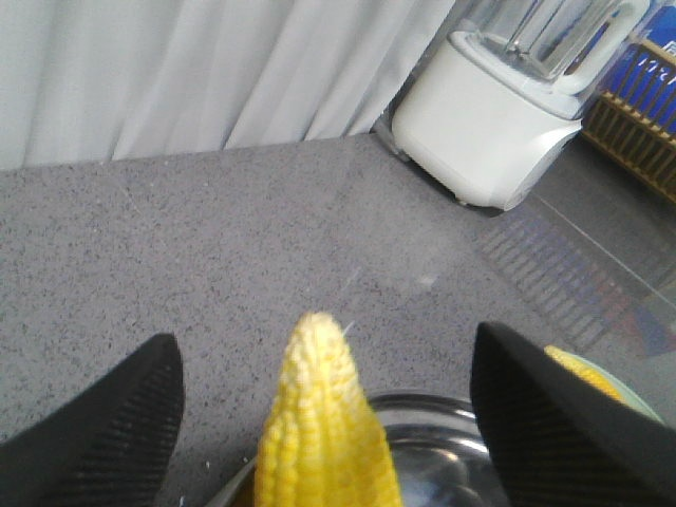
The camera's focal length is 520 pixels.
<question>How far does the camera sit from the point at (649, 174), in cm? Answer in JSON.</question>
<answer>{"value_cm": 114.2}</answer>
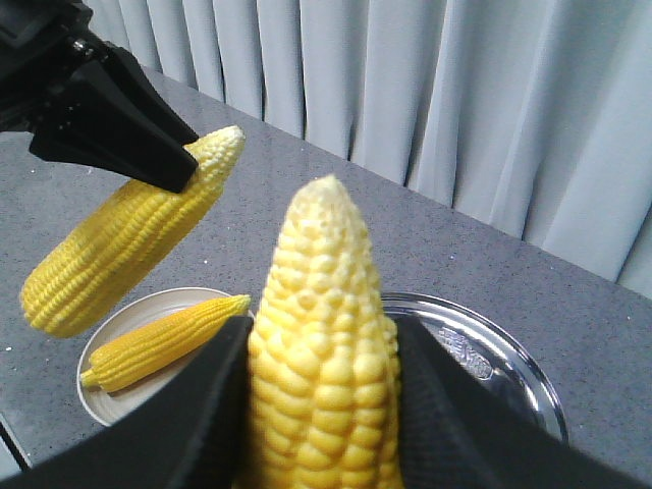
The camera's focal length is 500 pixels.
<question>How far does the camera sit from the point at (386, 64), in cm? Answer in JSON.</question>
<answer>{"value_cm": 79.7}</answer>
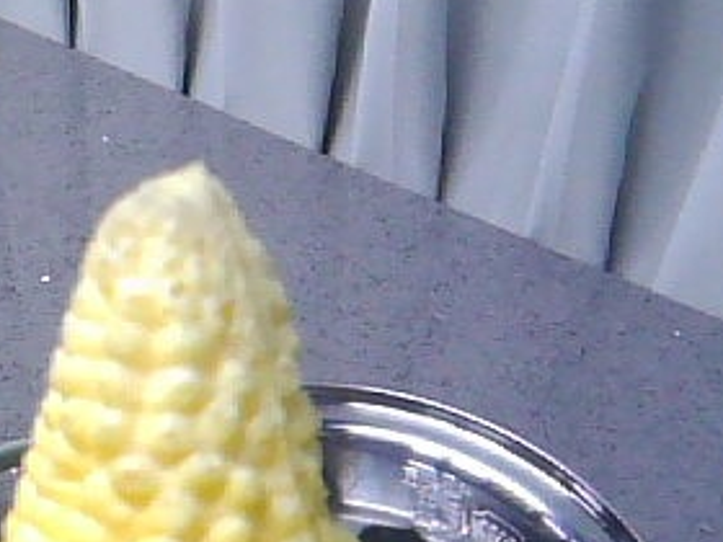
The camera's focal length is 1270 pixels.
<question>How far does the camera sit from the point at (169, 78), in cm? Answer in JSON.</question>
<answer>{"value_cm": 95.2}</answer>
